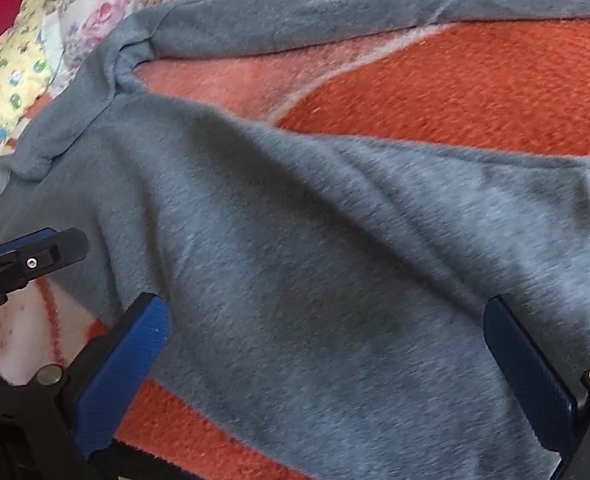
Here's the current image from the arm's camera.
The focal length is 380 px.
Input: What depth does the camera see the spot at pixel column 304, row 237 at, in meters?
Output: 0.173
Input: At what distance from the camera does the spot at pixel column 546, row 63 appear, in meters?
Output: 0.160
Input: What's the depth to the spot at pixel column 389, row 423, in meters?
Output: 0.124
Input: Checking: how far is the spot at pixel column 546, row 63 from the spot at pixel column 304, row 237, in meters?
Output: 0.166
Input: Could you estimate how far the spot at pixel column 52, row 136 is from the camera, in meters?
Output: 0.389
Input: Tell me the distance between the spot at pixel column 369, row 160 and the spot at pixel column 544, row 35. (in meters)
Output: 0.149
